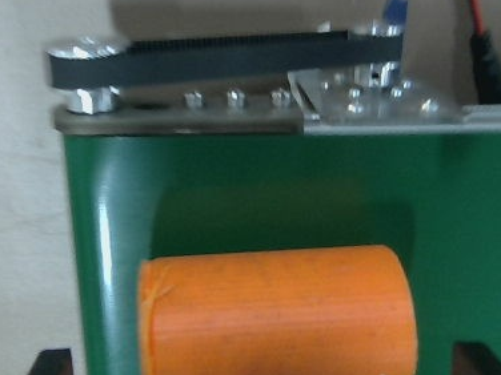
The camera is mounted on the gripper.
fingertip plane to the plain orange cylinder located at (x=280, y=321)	2.6 cm
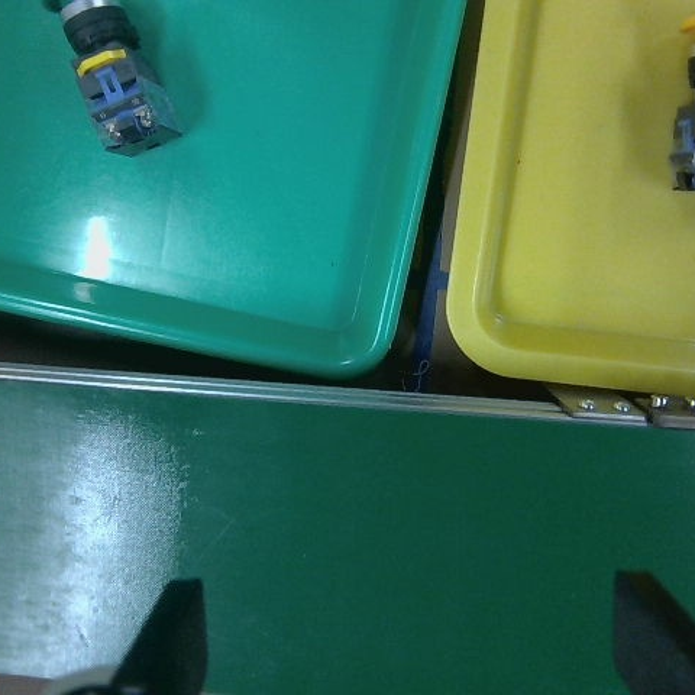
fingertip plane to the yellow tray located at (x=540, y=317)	19.3 cm
